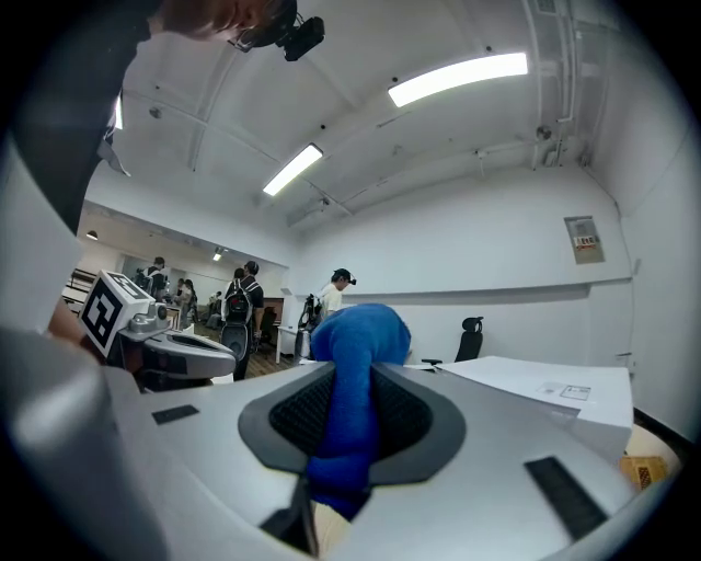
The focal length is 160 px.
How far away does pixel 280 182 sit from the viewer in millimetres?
1997

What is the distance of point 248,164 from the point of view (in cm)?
222.9

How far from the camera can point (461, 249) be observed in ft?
5.81

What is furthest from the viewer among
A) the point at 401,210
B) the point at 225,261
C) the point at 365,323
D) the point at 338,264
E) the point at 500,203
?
the point at 225,261

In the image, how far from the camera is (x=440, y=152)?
1.67 m

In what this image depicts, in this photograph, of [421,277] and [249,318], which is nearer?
[249,318]

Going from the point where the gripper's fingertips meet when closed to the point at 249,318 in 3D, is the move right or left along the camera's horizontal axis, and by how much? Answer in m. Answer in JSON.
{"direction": "left", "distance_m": 1.238}

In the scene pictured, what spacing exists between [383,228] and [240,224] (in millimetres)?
2859

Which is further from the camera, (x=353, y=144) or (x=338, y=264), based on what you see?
(x=338, y=264)

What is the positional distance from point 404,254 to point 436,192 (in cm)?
104.7

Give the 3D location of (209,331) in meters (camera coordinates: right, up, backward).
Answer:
(-4.503, -1.581, -4.106)

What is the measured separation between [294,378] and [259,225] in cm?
394.8

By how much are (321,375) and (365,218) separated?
9.833 ft

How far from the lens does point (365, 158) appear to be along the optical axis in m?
2.06

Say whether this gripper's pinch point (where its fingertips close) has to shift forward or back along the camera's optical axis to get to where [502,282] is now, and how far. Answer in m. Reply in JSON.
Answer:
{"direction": "forward", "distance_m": 1.326}

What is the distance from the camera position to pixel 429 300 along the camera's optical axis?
1995 millimetres

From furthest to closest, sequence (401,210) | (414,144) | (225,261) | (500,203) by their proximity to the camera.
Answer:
(225,261)
(401,210)
(414,144)
(500,203)

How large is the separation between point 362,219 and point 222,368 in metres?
3.01

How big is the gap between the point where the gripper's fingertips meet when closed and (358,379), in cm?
1.8

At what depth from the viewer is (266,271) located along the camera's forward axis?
14.681 ft

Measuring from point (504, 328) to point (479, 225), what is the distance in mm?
1229

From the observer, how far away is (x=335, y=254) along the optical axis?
3.12m

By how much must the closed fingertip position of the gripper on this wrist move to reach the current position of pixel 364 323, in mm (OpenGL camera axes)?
(15, 22, -12)

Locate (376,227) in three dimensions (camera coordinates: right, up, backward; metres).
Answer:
(0.380, 0.891, -2.647)

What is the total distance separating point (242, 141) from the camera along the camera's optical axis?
1.48m

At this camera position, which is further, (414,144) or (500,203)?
(414,144)

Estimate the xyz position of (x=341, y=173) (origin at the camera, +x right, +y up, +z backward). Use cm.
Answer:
(-19.4, 172.7, -237.8)
